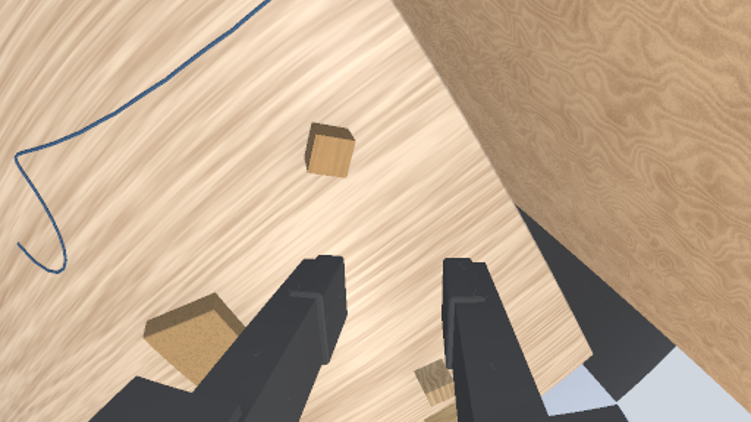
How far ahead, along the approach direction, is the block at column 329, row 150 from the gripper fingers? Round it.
13 cm
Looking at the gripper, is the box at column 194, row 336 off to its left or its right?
left
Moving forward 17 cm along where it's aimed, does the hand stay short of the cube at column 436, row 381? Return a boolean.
true
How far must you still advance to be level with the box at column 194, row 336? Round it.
13 cm
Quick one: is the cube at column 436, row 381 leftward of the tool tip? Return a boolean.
false
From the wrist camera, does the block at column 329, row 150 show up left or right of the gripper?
left
